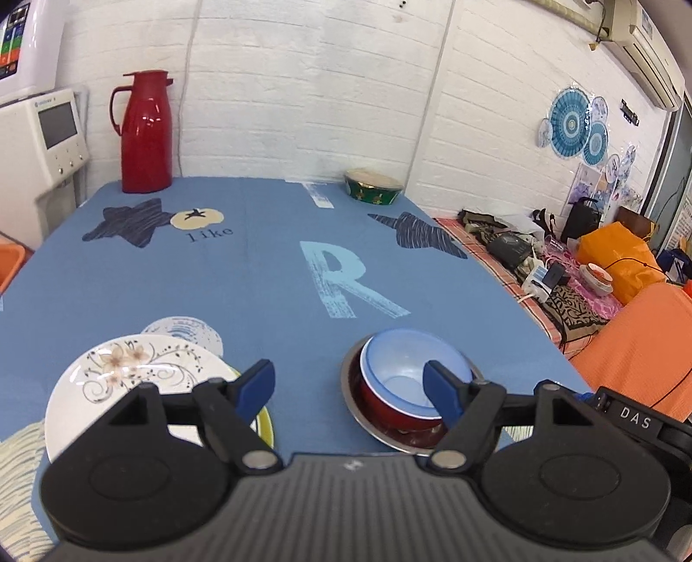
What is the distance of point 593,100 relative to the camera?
3.063ft

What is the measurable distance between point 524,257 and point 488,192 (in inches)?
12.55

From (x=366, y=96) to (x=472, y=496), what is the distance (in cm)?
91.2

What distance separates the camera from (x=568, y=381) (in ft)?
1.263

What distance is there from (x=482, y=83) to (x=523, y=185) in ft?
1.507

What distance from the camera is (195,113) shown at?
65.9cm

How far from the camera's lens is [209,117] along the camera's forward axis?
0.678 metres

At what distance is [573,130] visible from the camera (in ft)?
3.301

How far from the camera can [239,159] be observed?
0.772 metres

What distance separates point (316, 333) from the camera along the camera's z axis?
37.4 centimetres

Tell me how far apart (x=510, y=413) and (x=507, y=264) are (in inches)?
34.79

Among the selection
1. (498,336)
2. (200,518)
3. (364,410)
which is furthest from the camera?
(498,336)

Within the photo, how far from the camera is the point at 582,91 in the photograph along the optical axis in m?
0.899

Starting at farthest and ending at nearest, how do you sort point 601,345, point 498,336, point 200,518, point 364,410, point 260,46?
1. point 601,345
2. point 260,46
3. point 498,336
4. point 364,410
5. point 200,518

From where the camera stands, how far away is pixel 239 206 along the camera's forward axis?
0.632m

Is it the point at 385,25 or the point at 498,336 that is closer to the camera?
the point at 498,336

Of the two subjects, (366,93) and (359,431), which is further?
(366,93)

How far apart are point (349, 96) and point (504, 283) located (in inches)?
25.26

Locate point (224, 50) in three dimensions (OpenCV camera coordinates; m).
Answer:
(-0.326, -0.585, 0.584)

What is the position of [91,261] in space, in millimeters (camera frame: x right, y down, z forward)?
(-415, -42, 375)

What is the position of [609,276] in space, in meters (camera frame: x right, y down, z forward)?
(0.882, -0.040, 0.875)

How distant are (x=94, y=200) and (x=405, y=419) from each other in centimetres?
78.2

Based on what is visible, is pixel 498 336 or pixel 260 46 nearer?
pixel 498 336
